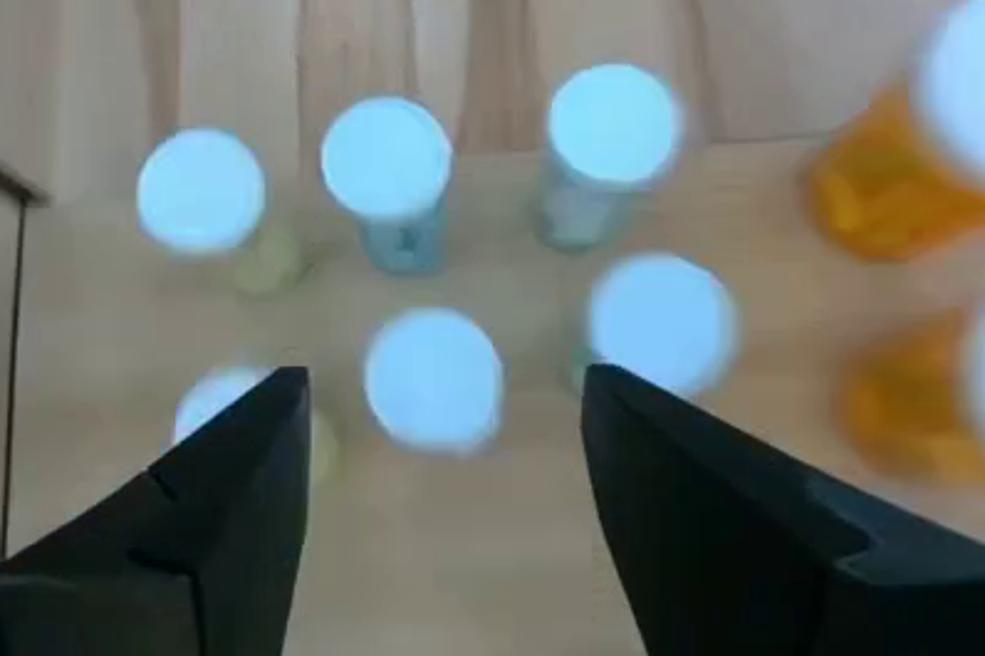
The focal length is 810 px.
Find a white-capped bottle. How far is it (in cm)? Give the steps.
Location: (431, 377)
Opposite edges: (433, 308), (433, 451)
Size in pixels = 451 − 308 = 143 px
Physical size ≈ 2.7 cm
Distance = focal length × physical size ÷ size in pixels = 810 × 2.7 ÷ 143 = 15.3 cm
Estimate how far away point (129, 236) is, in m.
0.232
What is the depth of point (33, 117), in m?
0.296
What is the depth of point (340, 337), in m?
0.219
